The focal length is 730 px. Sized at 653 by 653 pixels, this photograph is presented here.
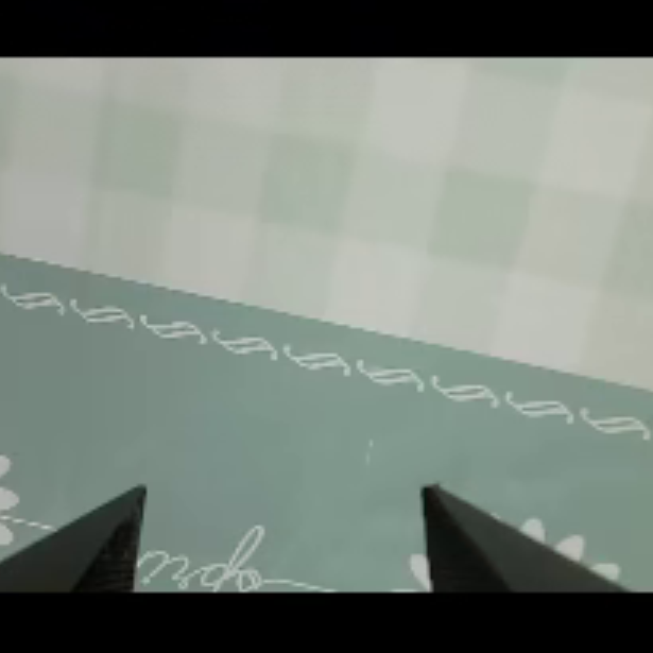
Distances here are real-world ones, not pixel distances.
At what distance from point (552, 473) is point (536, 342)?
0.212ft

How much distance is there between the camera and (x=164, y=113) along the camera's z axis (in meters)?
0.335

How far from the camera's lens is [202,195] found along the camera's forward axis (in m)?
0.341

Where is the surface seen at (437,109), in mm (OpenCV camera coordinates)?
(49, -95, 332)

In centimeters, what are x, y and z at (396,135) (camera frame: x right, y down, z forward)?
(3.1, -8.5, 33.4)

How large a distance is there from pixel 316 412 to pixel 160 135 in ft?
0.490

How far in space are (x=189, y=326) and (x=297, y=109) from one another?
0.367 ft

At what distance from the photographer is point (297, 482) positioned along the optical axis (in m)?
0.359

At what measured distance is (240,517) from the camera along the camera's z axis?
362mm

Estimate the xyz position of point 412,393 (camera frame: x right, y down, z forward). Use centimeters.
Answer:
(4.1, 3.2, 35.3)

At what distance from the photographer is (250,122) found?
33.5 cm

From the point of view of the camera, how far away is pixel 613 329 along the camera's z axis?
0.345m

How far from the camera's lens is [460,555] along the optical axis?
6.62 inches

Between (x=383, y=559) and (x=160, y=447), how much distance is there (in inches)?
4.92

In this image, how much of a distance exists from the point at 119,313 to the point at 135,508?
7.45 inches

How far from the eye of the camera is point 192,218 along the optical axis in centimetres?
34.3

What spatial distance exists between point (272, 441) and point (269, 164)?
0.434 ft

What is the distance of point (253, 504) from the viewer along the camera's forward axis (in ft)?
1.184
